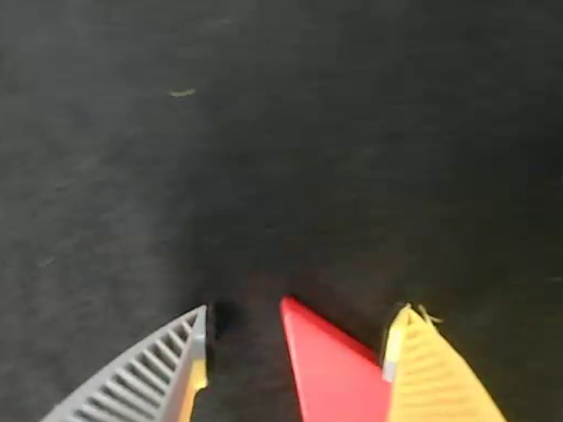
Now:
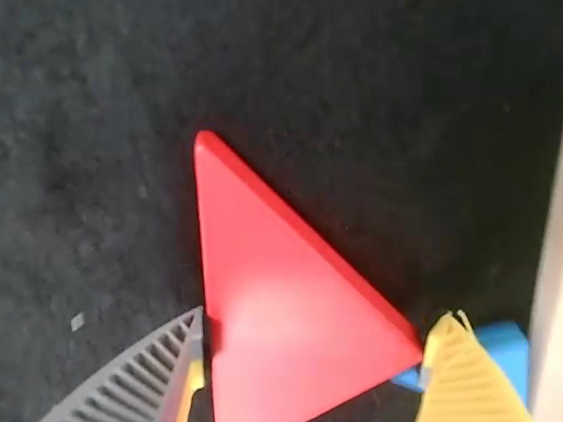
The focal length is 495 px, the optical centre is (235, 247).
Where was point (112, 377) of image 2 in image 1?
on the gripper
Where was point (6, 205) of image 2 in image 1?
hidden
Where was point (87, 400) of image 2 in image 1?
on the gripper
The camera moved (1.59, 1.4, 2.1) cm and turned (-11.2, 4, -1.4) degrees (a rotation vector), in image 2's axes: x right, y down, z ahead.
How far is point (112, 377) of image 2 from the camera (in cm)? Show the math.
Match in image 1: it moves with the camera, so can't triangulate
Depth: about 9.8 cm
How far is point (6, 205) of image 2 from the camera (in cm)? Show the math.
Match in image 1: hidden, so can't triangulate
Depth: about 9.6 cm
